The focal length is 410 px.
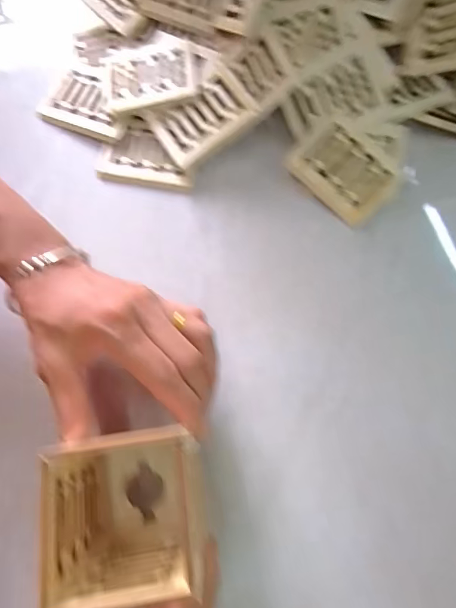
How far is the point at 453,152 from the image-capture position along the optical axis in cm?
36.0

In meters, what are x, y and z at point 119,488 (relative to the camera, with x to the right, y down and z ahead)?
(-0.067, 0.113, 0.253)

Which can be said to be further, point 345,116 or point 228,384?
point 345,116

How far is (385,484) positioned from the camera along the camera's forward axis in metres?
0.268

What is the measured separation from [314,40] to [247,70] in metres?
0.061

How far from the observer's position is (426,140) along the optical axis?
355 millimetres

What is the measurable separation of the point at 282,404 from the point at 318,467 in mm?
47

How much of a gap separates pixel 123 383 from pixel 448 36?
0.365m

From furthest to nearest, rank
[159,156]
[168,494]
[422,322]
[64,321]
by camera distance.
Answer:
1. [159,156]
2. [422,322]
3. [168,494]
4. [64,321]

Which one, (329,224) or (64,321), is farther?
(329,224)

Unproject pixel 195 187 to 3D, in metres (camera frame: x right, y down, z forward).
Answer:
(-0.027, -0.096, 0.342)

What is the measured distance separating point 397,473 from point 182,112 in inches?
12.53

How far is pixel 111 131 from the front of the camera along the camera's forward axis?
35.0 centimetres

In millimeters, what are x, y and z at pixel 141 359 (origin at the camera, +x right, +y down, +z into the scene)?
(-46, 30, 220)

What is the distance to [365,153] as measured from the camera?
339 millimetres

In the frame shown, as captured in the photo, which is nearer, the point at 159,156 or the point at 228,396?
the point at 228,396

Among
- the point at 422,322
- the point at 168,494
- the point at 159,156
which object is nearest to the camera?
the point at 168,494

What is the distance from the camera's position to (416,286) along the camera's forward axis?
32.3cm

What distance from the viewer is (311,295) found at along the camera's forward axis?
1.058ft

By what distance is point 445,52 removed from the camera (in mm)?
328

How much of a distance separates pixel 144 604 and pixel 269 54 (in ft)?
1.231

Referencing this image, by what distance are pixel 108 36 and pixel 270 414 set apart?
367 mm

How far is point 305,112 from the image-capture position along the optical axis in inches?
13.59
